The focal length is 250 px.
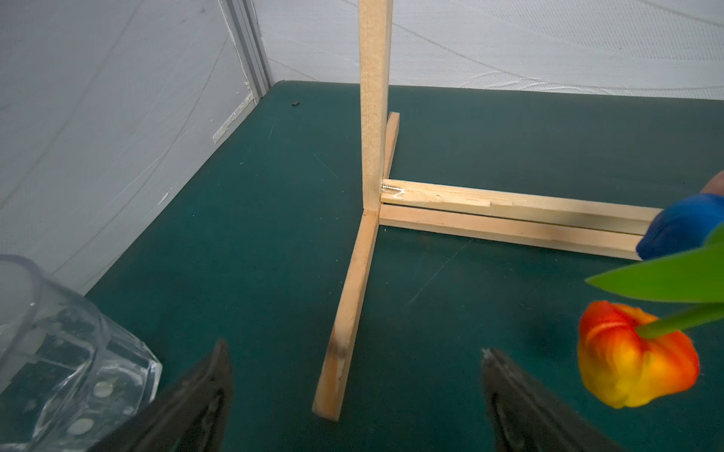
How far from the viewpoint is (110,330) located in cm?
13.1

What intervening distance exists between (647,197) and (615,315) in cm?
18.4

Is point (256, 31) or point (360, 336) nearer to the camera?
point (360, 336)

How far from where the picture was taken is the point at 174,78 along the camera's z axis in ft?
1.005

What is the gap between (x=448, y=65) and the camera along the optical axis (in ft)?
1.203

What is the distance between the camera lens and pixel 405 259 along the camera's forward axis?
0.196 metres

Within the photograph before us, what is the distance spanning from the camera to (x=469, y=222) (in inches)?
7.64

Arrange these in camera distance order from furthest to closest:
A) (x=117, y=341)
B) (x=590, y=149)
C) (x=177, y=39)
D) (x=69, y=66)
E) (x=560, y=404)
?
1. (x=177, y=39)
2. (x=590, y=149)
3. (x=69, y=66)
4. (x=117, y=341)
5. (x=560, y=404)

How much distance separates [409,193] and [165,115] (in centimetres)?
30.6

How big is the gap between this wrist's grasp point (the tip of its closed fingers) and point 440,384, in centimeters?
7.9

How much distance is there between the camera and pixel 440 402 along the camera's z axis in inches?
5.51

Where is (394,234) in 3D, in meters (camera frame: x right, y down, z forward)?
(0.030, 0.012, 0.212)

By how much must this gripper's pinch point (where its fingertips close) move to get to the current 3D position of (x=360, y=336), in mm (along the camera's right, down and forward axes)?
(2, 21, 68)

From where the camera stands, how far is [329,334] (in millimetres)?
166

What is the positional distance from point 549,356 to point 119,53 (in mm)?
428

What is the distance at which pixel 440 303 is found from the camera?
0.174 meters

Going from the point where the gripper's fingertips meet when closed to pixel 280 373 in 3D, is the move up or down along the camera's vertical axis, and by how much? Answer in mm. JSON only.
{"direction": "down", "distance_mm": 37}

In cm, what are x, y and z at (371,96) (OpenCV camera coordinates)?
(0.7, -6.0, 13.4)

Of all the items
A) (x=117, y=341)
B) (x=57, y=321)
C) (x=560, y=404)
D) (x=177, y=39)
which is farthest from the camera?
(x=177, y=39)

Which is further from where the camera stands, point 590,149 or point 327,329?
point 590,149

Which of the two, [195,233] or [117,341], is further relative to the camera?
[195,233]

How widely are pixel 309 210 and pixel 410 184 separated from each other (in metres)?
0.098

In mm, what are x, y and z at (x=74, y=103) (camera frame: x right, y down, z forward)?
(-248, -94, 221)

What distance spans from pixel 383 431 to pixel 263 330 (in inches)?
3.62

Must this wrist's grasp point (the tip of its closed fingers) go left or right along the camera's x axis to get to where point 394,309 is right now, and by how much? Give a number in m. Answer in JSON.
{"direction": "right", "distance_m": 0.025}

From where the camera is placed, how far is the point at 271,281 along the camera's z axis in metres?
0.192

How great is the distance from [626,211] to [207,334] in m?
0.283
